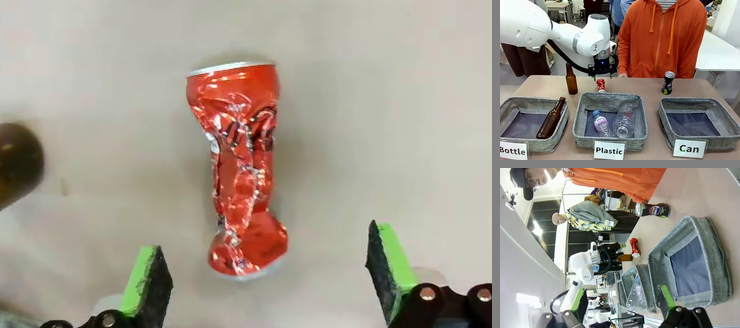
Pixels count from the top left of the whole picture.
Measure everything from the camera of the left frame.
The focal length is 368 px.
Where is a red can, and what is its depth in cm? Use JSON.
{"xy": [240, 166], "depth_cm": 19.0}
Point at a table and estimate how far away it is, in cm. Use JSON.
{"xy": [426, 101], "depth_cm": 22.9}
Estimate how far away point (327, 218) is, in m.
0.244
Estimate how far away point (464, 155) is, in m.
0.237
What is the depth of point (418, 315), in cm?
8.3
